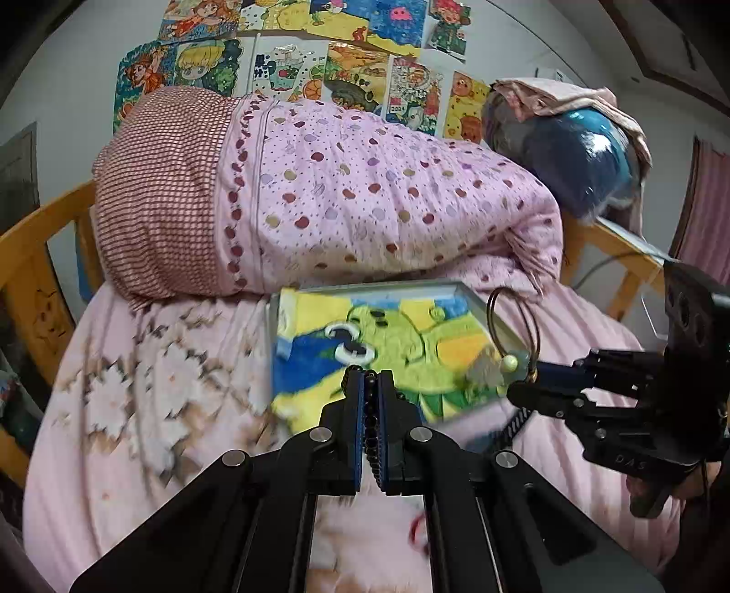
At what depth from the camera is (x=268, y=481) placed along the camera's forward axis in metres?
0.06

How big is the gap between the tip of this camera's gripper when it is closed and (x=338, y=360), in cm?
23.5

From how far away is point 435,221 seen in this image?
0.41m

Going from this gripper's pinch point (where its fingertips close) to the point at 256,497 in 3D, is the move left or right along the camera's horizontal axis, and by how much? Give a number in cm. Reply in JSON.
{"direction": "left", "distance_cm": 3.0}

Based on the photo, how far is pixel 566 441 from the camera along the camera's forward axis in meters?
0.27

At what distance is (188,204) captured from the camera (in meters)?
0.31

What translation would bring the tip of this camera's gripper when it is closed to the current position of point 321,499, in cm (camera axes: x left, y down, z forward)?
(4.0, 14.0, 7.9)

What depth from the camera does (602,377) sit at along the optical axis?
5.82 inches

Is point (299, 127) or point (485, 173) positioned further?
point (485, 173)

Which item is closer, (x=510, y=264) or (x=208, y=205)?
(x=208, y=205)

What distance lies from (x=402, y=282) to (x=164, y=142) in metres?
0.47

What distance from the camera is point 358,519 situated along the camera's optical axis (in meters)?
0.20

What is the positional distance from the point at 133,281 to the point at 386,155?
1.493 ft

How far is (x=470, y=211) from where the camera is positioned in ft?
1.35

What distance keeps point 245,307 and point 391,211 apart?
0.865 feet

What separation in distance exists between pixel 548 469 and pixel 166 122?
0.75 metres

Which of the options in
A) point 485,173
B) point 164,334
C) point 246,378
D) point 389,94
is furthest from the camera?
point 389,94

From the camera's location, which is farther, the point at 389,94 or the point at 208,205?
the point at 389,94

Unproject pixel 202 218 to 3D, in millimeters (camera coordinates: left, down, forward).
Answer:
(223, -120, 320)

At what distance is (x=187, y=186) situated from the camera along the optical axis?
0.31 m

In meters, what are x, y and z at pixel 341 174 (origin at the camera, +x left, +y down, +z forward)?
(0.038, -0.196, 0.381)

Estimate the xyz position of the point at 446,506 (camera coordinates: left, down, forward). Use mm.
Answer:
(-19, 46, 51)

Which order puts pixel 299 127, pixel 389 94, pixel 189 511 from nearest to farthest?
pixel 189 511
pixel 299 127
pixel 389 94

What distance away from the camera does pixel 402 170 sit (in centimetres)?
41.3

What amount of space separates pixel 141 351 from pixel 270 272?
22.0 cm

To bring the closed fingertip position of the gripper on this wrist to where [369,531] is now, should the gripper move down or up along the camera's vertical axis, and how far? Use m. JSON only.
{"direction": "down", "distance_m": 0.162}

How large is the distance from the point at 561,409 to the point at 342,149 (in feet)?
1.43
